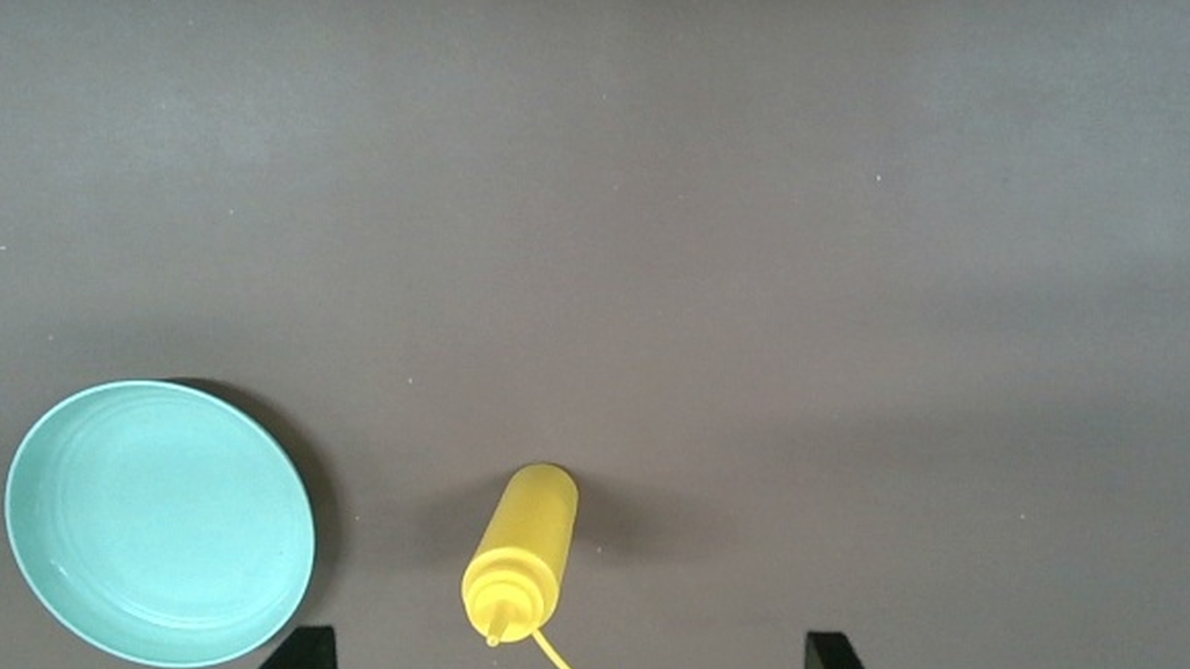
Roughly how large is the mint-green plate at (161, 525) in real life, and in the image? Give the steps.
Real span ≈ 19.5 cm
Edges: (7, 523), (311, 523)
Apparent span = 311 − 7 = 304 px
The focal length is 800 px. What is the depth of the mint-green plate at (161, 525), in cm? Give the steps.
Distance from the camera = focal length × real span / apparent span = 800 × 19.5 / 304 = 51.3 cm
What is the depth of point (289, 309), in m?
0.502
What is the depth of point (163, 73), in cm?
47.4
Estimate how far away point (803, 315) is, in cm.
49.5
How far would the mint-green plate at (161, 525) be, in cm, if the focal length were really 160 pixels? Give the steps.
Distance from the camera = focal length × real span / apparent span = 160 × 19.5 / 304 = 10.3 cm
